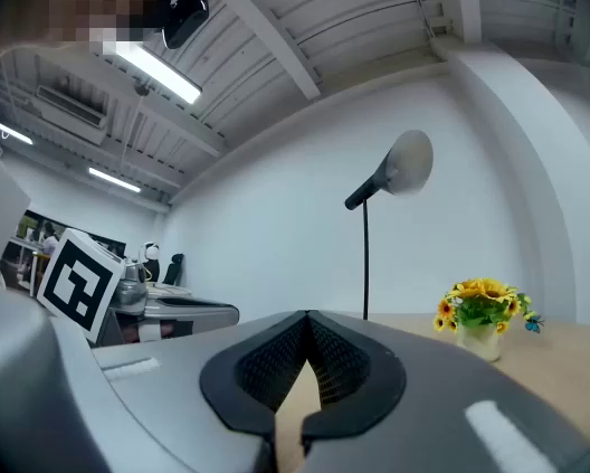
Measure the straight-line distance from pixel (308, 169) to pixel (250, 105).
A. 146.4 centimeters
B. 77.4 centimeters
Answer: A. 146.4 centimeters
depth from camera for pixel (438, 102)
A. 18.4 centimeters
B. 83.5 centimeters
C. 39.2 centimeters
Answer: B. 83.5 centimeters
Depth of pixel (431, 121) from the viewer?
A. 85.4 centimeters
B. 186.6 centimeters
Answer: A. 85.4 centimeters
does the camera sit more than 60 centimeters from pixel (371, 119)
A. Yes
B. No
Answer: A. Yes
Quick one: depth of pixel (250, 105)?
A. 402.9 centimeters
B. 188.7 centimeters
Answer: B. 188.7 centimeters
